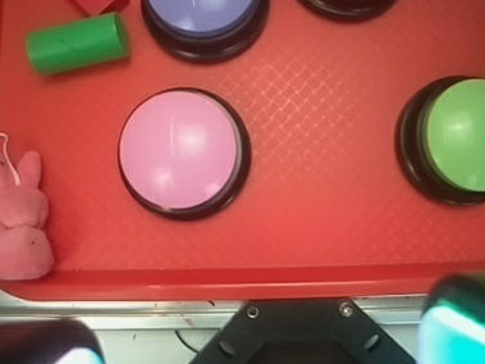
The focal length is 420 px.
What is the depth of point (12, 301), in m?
0.272
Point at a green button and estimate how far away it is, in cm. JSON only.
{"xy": [471, 137], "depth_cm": 24.9}
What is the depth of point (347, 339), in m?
0.256
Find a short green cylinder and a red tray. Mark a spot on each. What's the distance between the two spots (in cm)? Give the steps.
Short green cylinder: pixel (77, 45), depth ≈ 25.8 cm
Red tray: pixel (301, 250), depth ≈ 28.0 cm
Offset in the image plane ≈ 19.1 cm
Depth offset = 28.0 − 25.8 = 2.2 cm
Total distance = √(offset in the image plane² + depth offset²) = √(19.1² + 2.2²) = 19.2 cm
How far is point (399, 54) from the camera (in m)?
0.287
